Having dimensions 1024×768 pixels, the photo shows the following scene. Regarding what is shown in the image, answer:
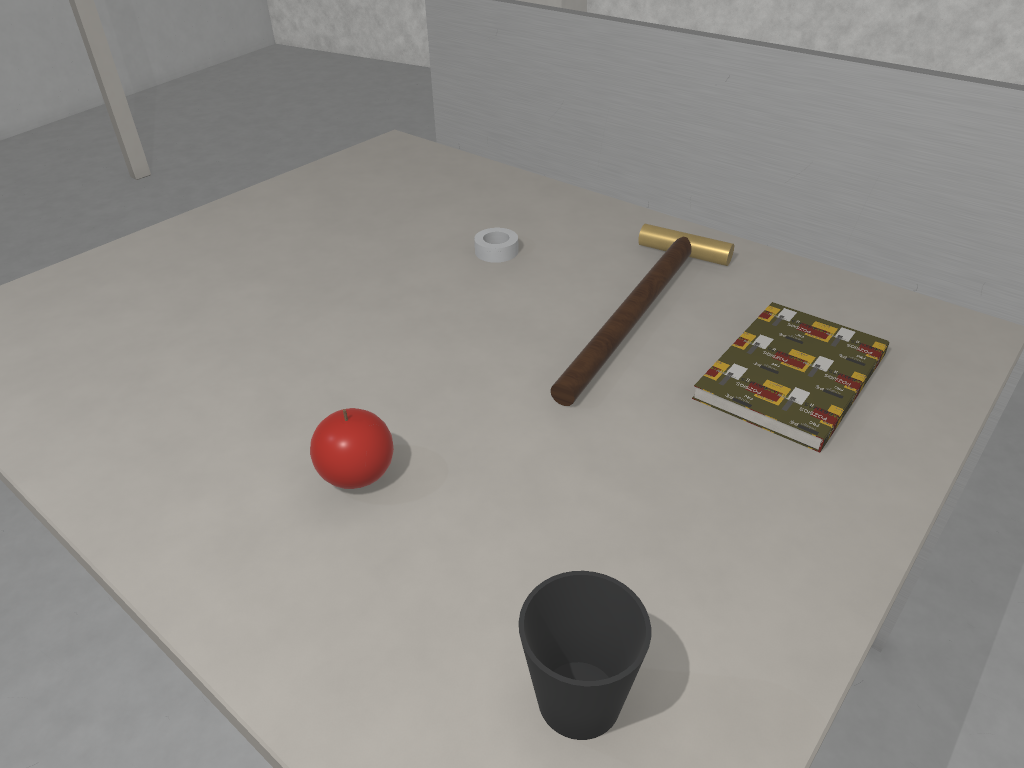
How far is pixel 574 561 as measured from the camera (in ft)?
1.836

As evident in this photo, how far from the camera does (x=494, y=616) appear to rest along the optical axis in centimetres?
52.4

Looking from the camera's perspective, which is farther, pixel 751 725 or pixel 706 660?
pixel 706 660

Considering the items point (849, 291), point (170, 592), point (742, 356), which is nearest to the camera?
point (170, 592)

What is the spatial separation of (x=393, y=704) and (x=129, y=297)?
60.8 centimetres

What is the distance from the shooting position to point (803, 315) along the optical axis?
0.780m

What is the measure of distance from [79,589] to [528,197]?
111.6 centimetres

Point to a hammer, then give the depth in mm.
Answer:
(637, 303), 789 mm

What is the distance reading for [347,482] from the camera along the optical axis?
593 millimetres

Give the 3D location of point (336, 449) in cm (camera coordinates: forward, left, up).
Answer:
(58.3, 13.5, -5.0)

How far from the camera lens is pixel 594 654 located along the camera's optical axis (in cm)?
48.4

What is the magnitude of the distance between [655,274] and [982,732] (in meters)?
0.942

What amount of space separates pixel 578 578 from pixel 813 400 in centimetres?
33.3

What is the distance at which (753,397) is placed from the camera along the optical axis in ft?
2.227

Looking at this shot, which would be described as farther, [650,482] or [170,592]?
[650,482]

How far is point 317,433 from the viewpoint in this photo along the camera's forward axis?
59.7cm

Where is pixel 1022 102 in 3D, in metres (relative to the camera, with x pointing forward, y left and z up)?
(0.781, -0.526, 0.290)

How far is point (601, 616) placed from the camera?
0.465m
